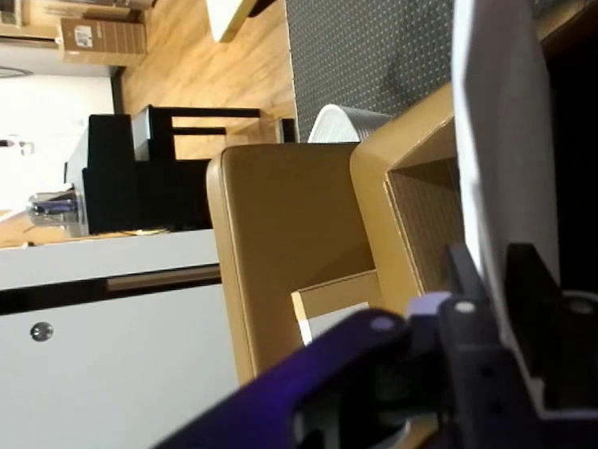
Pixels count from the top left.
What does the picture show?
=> A sideways view of a room with a dark gripper holding something white near a tan padded seat and an open cardboard box, with white cabinets and a wood floor behind.
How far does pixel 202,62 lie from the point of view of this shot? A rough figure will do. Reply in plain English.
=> Somewhere near 3.5 metres.
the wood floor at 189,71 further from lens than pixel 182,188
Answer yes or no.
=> yes
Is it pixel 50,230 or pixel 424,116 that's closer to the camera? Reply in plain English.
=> Pixel 424,116 is closer to the camera.
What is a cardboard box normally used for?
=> Storing or shipping things.
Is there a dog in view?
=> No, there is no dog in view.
